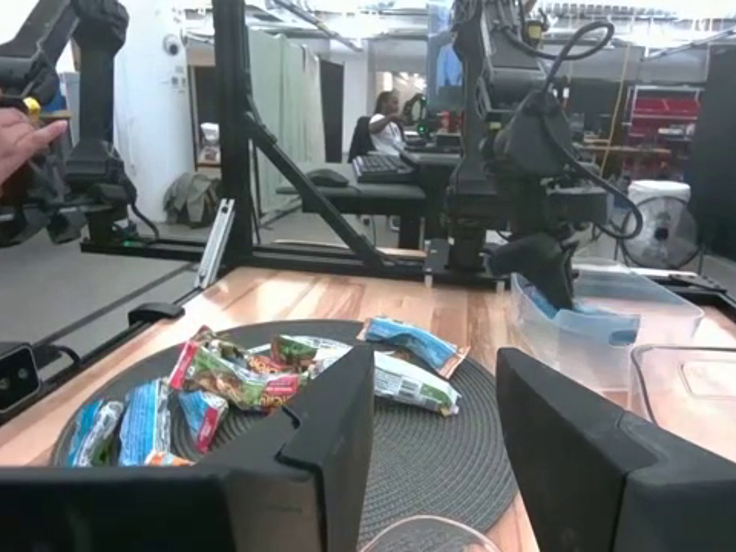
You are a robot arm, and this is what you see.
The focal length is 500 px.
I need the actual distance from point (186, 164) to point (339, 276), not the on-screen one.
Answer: 422.9 cm
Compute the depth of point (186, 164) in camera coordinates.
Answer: 456.7 cm
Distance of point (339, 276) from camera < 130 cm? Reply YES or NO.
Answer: YES
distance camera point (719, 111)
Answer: 349.0 cm
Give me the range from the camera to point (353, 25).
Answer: 395.5 cm
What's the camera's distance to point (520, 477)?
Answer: 8.9 cm
